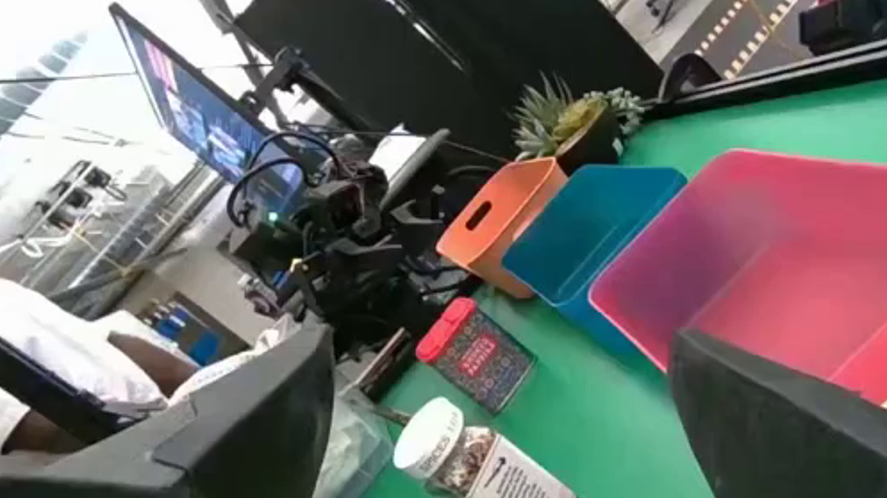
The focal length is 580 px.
How far forward, along the gripper's axis, is the jar seen at 473,470 from the tips of the jaws in inches? Digits only.
5.9

In the hand cam, gripper up or down to aim squarely at the jar seen at 473,470?
down

